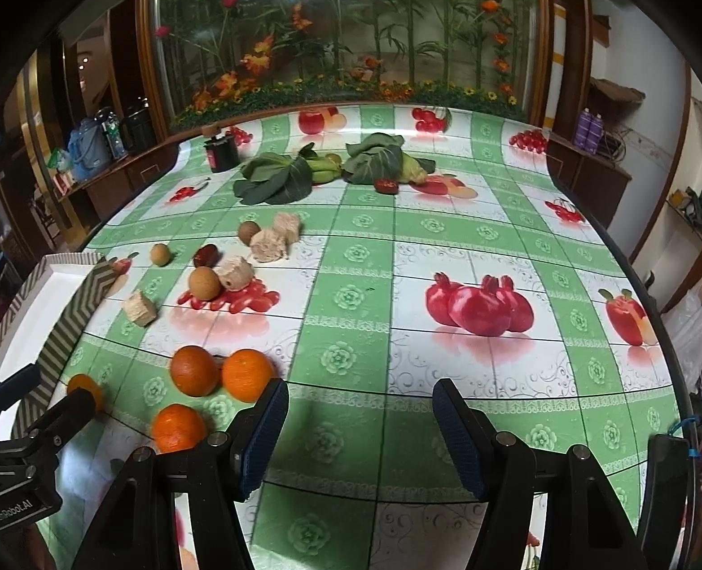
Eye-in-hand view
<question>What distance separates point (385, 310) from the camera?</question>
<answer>The depth is 7.5 in.</answer>
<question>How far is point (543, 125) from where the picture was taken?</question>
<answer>It's roughly 36.4 in from the lens.</answer>
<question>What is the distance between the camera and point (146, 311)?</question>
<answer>I'd estimate 7.0 in.</answer>
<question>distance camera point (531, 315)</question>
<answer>Its depth is about 7.2 in.</answer>
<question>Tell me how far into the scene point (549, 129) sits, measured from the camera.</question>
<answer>38.6 in from the camera.</answer>
